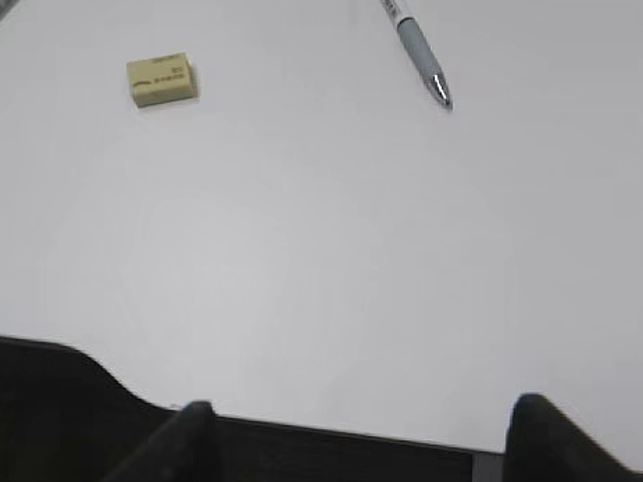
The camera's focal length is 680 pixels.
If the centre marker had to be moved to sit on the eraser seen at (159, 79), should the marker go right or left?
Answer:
Left.
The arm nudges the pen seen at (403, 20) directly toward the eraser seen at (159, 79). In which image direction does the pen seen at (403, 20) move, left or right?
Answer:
Left.
